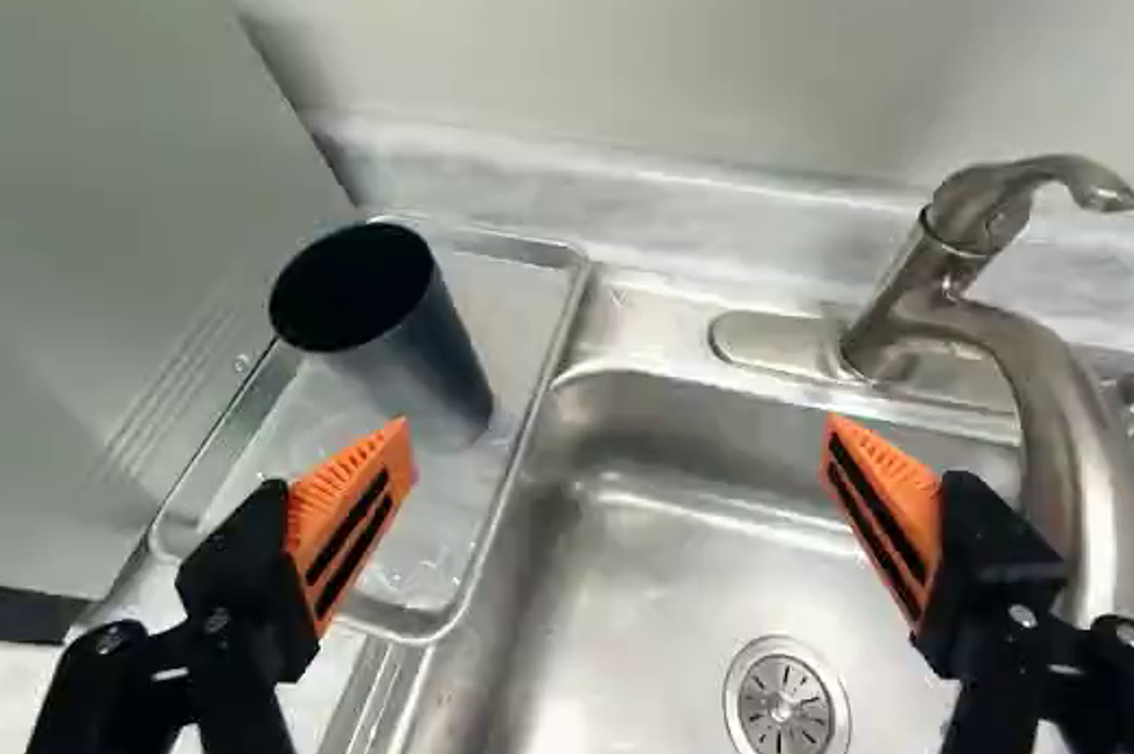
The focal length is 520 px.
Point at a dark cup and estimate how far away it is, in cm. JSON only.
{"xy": [413, 349], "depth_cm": 28.3}
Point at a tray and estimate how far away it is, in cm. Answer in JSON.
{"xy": [515, 301], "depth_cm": 47.3}
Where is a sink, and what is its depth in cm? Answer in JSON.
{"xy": [646, 606], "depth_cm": 52.3}
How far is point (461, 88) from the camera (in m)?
0.438
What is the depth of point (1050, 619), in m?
0.107
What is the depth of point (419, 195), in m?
0.510
